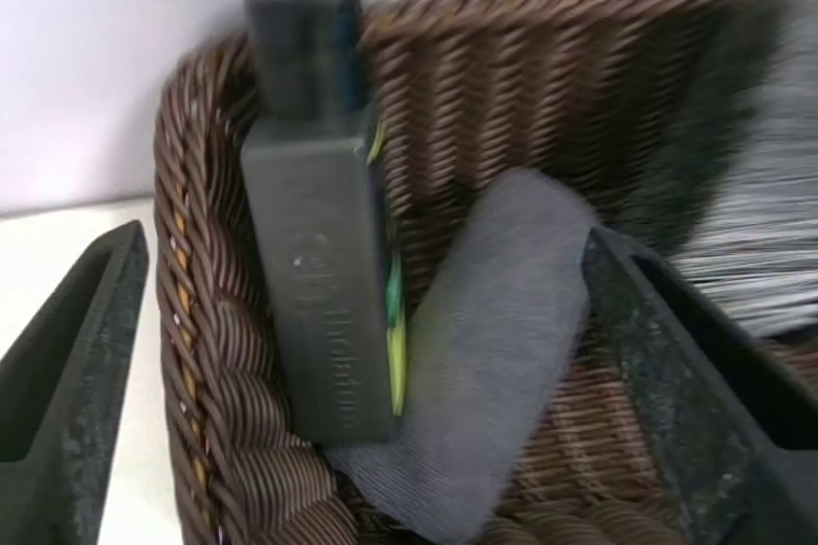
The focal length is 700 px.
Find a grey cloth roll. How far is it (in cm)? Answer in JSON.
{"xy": [503, 308], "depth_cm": 23.1}
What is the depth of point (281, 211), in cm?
18.9
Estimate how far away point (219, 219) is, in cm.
21.5
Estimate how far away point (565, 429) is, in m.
0.270
